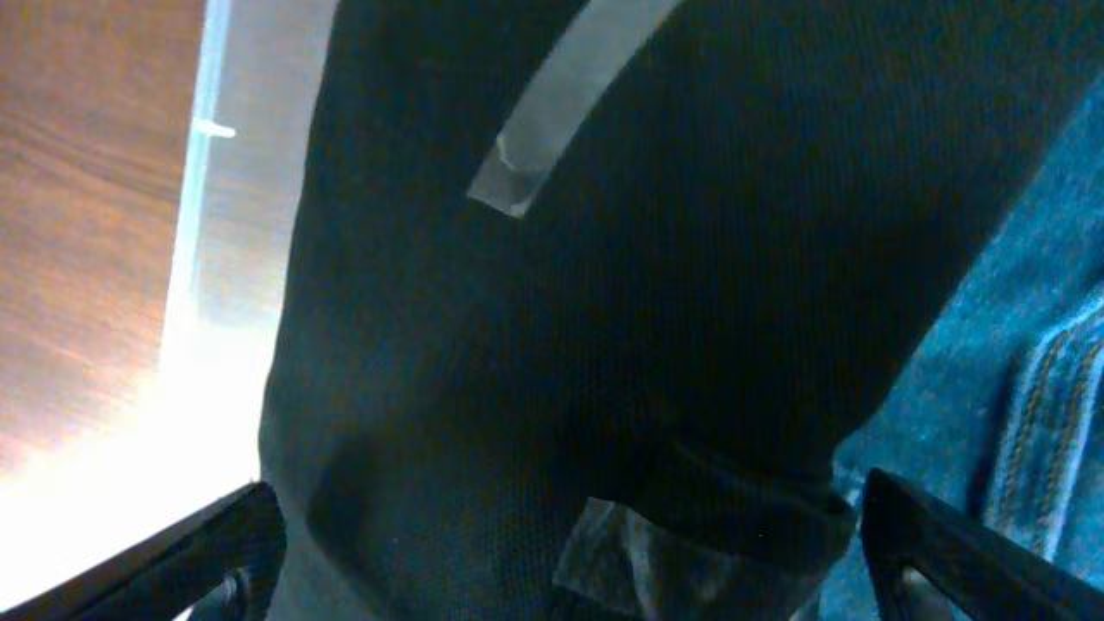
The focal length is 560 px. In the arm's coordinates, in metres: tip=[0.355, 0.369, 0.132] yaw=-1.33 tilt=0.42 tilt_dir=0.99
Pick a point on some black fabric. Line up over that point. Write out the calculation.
Black fabric: at (520, 325)
Spot straight below the gripper: (649, 354)
Error right in the image ≈ -0.006 m
Error up in the image ≈ 0.031 m
Image right, in the arm's axes = (cos(yaw), sin(yaw)) = (cos(-1.33), sin(-1.33)) = (0.238, -0.971)
Image up, in the arm's axes = (-sin(yaw), cos(yaw)) = (0.971, 0.238)
Move = error right · image right + error up · image up = -0.006 · (0.238, -0.971) + 0.031 · (0.971, 0.238) = (0.029, 0.013) m
New position = tip + move = (0.355, 0.369) + (0.029, 0.013) = (0.384, 0.382) m
Length of the move = √(0.029² + 0.013²) = 0.032 m
Lined up before the move (within 0.02 m)? 0.032 ≥ 0.02, so no
